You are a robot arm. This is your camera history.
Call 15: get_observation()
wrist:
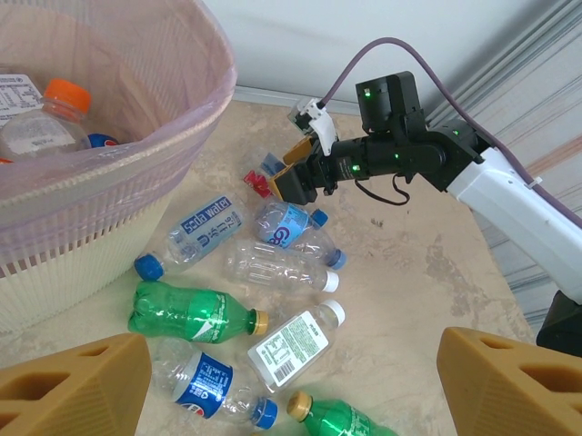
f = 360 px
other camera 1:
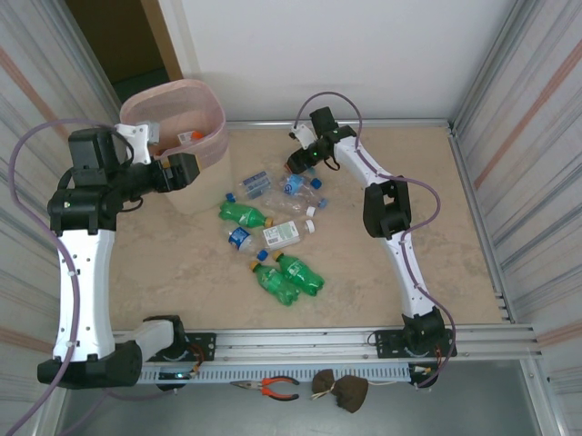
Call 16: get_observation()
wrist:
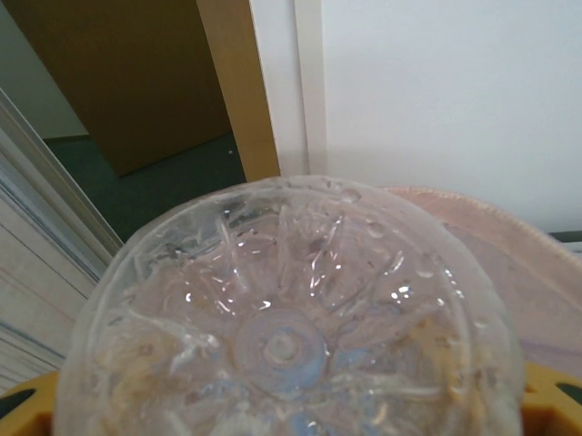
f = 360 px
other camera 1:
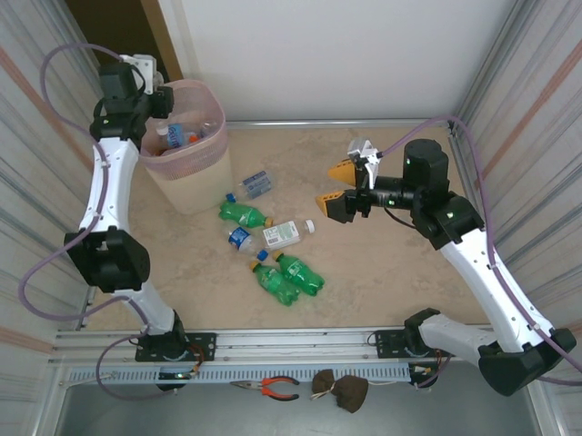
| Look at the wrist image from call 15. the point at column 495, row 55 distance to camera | 83.3 centimeters |
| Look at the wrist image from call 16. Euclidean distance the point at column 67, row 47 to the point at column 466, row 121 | 163.7 centimeters |
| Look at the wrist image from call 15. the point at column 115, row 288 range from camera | 42.1 centimeters |
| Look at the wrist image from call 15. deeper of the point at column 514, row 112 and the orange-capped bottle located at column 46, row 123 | The point at column 514, row 112 |
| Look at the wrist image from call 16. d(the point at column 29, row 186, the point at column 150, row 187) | 157.4 centimeters |
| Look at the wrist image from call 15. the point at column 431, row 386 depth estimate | 56.3 centimeters |
